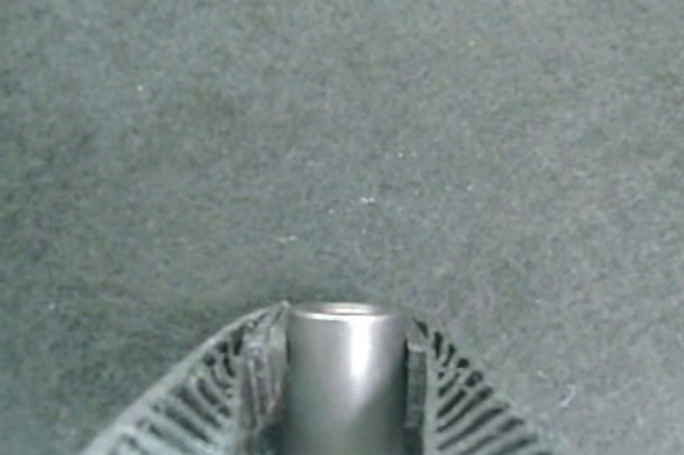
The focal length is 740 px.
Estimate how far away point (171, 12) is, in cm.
14.5
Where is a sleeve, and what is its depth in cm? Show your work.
Location: (344, 439)
Opposite edges: (285, 429), (400, 433)
Span in the image = √((400 - 285)² + (433 - 429)²) = 115 px
True span ≈ 1.7 cm
Distance = focal length × true span / span in the image = 740 × 1.7 / 115 = 10.9 cm
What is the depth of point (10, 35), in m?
0.15
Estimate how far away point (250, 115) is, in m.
0.14
